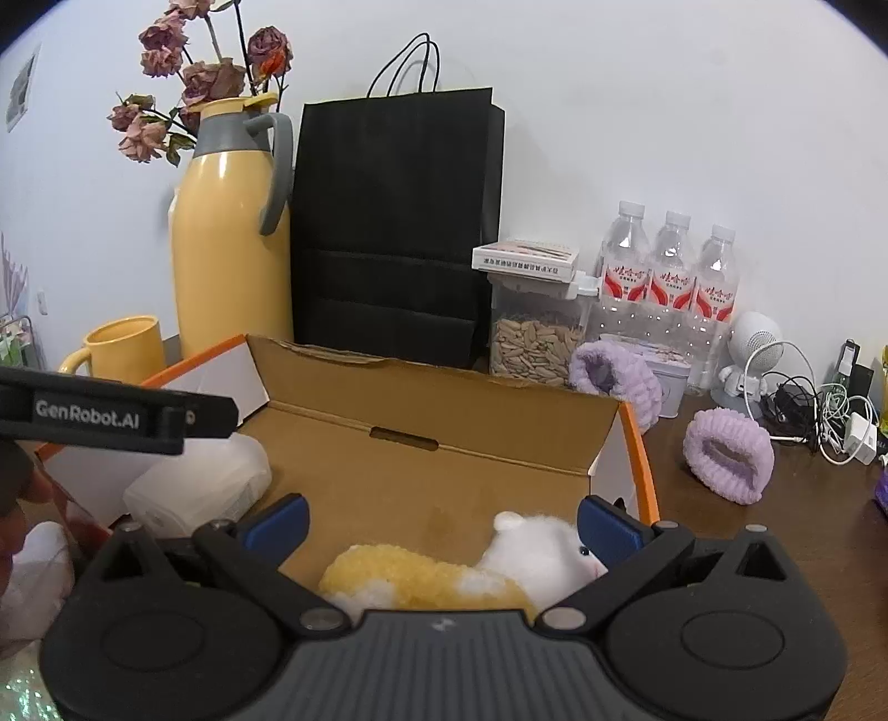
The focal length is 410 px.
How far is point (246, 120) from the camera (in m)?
0.310
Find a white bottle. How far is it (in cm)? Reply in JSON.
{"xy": [673, 274], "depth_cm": 42.3}
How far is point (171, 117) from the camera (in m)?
0.390
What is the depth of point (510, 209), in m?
0.492
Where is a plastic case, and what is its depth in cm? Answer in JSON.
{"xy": [538, 319], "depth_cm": 41.9}
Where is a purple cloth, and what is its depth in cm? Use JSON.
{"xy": [603, 369], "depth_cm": 35.8}
